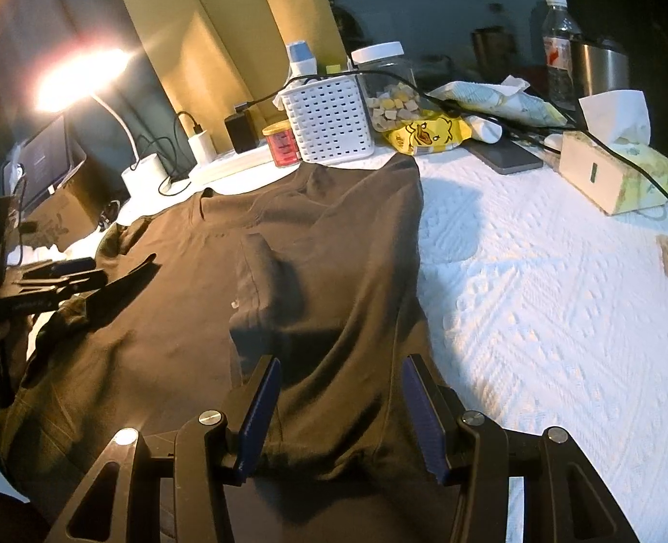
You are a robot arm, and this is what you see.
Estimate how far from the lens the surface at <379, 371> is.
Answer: Looks like 14.1 cm.
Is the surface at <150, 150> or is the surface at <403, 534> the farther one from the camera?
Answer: Looks like the surface at <150, 150>.
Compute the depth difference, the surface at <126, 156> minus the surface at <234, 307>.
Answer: 27.2 cm behind.
